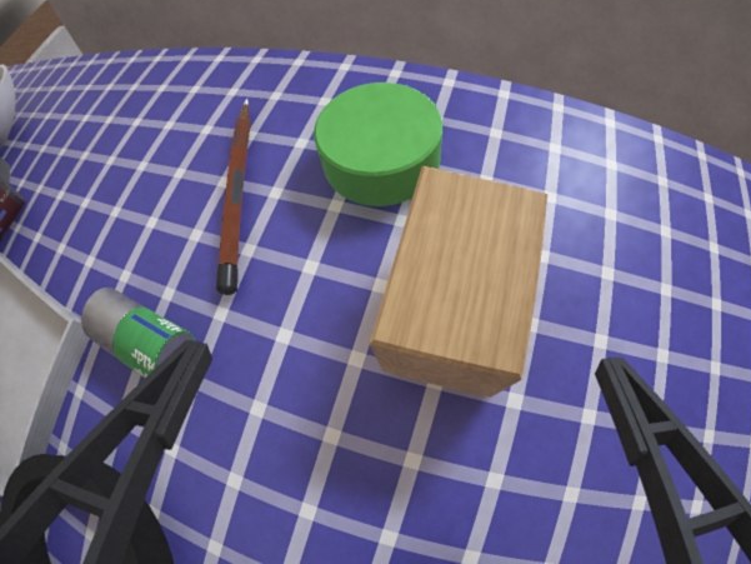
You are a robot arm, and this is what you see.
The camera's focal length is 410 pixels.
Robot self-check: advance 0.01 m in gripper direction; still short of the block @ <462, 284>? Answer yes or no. yes
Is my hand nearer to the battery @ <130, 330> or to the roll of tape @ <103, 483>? battery
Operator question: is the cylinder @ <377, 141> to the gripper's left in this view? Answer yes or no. yes
